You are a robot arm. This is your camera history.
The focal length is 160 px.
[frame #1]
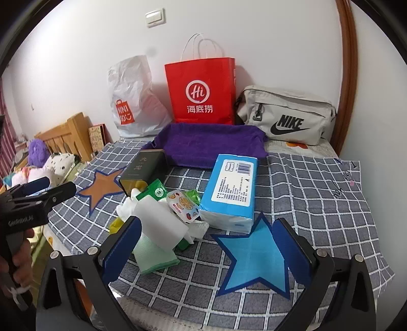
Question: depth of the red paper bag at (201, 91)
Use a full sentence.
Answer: From the lens, the red paper bag at (201, 91) is about 0.481 metres away.

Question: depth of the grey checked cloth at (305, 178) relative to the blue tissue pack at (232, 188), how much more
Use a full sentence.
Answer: The depth of the grey checked cloth at (305, 178) exceeds that of the blue tissue pack at (232, 188) by 0.079 metres.

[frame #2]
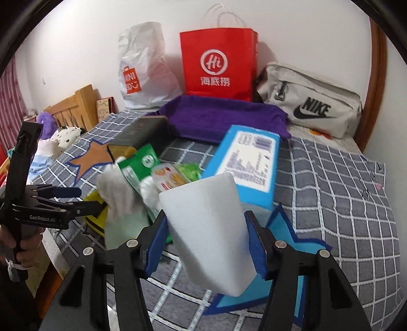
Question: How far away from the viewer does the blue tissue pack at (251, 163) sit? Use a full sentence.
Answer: The depth of the blue tissue pack at (251, 163) is 0.193 metres.

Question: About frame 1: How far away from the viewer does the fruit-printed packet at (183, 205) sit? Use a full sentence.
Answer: Looking through the camera, the fruit-printed packet at (183, 205) is about 0.259 metres away.

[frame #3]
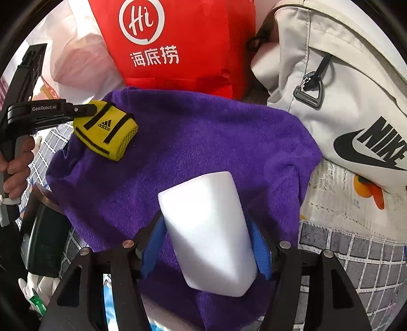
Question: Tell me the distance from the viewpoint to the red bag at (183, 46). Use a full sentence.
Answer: From the lens, the red bag at (183, 46) is about 0.137 metres away.

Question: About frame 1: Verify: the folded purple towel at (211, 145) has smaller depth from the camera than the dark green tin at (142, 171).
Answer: no

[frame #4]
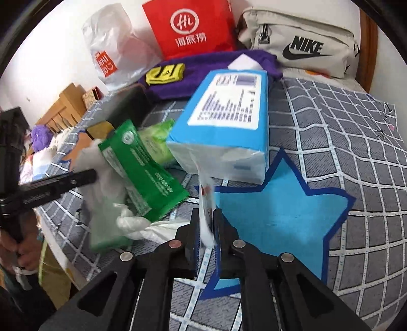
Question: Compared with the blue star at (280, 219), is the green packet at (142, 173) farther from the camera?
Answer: yes

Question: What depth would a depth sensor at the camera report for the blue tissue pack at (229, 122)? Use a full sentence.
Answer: The blue tissue pack at (229, 122) has a depth from the camera of 0.128 metres.

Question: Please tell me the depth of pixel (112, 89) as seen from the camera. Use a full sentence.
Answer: Pixel (112, 89) has a depth from the camera of 0.454 metres.

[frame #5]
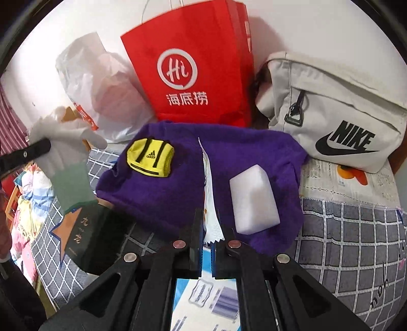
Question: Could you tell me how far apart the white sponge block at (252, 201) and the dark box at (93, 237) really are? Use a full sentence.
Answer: distance from the white sponge block at (252, 201) to the dark box at (93, 237) is roughly 0.226 metres

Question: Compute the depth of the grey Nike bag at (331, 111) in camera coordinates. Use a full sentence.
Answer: The picture puts the grey Nike bag at (331, 111) at a depth of 0.171 metres.

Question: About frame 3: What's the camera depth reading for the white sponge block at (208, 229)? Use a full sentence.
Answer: The white sponge block at (208, 229) sits 0.089 metres from the camera.

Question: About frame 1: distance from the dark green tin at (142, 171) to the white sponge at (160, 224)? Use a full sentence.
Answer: The white sponge at (160, 224) lies at a distance from the dark green tin at (142, 171) of about 0.156 metres.

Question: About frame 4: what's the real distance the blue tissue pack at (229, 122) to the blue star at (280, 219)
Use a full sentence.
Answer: From the blue tissue pack at (229, 122) to the blue star at (280, 219) it is 0.097 metres.

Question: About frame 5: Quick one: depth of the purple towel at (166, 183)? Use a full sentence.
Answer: Along the camera's viewing axis, the purple towel at (166, 183) is 0.273 metres out.

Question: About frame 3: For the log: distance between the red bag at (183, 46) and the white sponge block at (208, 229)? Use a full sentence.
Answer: The red bag at (183, 46) and the white sponge block at (208, 229) sit about 0.190 metres from each other.

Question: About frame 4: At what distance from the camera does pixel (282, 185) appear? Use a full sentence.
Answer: Pixel (282, 185) sits 0.144 metres from the camera.

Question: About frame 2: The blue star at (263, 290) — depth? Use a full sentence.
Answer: The blue star at (263, 290) lies at roughly 0.126 metres from the camera.

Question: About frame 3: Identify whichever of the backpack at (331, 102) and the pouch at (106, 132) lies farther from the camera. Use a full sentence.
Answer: In terms of distance to the camera, between the backpack at (331, 102) and the pouch at (106, 132) the larger belongs to the pouch.

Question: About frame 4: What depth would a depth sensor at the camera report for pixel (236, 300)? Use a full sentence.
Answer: The picture puts pixel (236, 300) at a depth of 0.095 metres.

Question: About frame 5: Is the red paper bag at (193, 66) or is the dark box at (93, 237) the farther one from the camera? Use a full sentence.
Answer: Comparing the red paper bag at (193, 66) with the dark box at (93, 237), the object at greater depth is the red paper bag.

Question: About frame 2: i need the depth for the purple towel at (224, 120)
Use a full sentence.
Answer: The camera sees the purple towel at (224, 120) at a depth of 0.404 metres.

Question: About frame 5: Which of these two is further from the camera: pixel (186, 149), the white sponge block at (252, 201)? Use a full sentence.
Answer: Of pixel (186, 149) and the white sponge block at (252, 201), the more remote from the camera is pixel (186, 149).

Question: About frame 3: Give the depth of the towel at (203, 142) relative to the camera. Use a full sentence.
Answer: The towel at (203, 142) appears at a camera distance of 0.182 metres.

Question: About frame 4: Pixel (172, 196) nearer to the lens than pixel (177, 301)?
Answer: no

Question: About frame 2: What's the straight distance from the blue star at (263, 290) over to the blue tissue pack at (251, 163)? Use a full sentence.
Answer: A straight line from the blue star at (263, 290) to the blue tissue pack at (251, 163) would be 0.154 metres long.

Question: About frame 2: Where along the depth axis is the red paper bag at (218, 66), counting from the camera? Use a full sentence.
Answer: The z-distance from the camera to the red paper bag at (218, 66) is 0.391 metres.

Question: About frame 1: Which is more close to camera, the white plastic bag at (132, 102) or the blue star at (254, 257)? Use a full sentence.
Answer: Comparing the white plastic bag at (132, 102) with the blue star at (254, 257), the nearer to the camera is the blue star.

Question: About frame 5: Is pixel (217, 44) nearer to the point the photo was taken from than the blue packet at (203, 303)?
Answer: no

